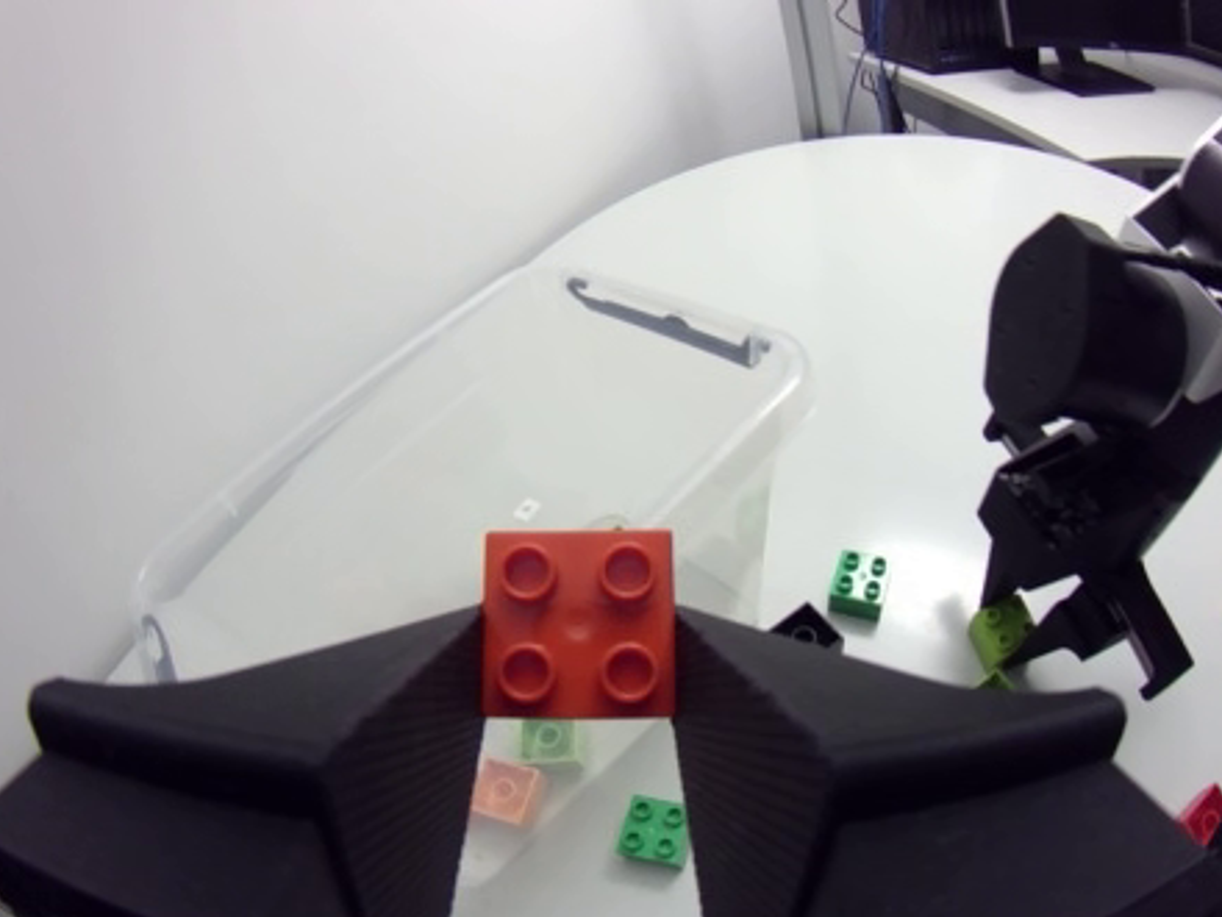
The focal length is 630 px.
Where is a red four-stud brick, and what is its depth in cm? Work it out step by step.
Position in the image: (581, 612)
Edges: (577, 529), (577, 718)
Span in pixels = 718 - 529 = 189 px
Physical span ≈ 3.1 cm
Distance = focal length × physical span / span in pixels = 630 × 3.1 / 189 = 10.3 cm
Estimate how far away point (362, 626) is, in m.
0.338
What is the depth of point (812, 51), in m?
0.741
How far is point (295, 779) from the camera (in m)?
0.037
